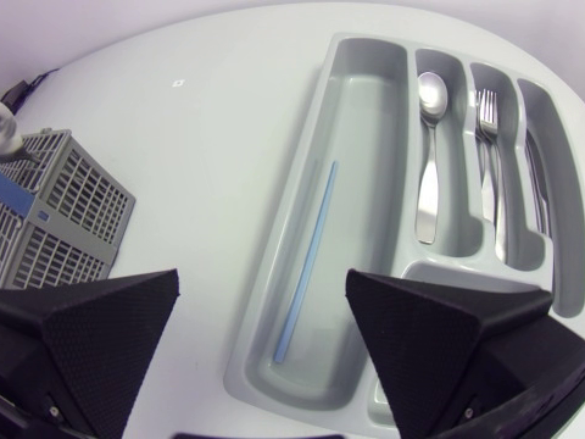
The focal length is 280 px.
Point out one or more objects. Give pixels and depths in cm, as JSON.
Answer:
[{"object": "fork", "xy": [491, 124], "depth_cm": 23.7}, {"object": "spoon", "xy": [429, 159], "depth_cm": 23.7}, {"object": "blue stick", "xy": [307, 264], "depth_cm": 21.8}]

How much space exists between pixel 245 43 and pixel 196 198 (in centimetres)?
28.9

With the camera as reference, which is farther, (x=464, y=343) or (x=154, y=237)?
(x=154, y=237)

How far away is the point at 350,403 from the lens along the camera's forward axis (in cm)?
14.2

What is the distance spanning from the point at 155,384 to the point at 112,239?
5.85 inches

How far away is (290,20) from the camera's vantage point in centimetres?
39.5

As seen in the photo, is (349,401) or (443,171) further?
(443,171)

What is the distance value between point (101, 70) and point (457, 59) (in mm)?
686

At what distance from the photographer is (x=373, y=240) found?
21.7 cm

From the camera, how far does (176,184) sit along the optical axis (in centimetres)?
27.2

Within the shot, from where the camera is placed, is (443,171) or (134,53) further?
(134,53)

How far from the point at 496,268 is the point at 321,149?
0.564ft

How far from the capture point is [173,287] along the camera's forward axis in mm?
93

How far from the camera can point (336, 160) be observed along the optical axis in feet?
0.83

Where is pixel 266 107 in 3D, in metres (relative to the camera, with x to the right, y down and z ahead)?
(-0.029, -0.129, 0.301)

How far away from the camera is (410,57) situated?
22.9cm

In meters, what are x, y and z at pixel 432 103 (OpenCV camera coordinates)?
(0.150, -0.119, 0.247)

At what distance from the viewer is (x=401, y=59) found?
24.6 cm
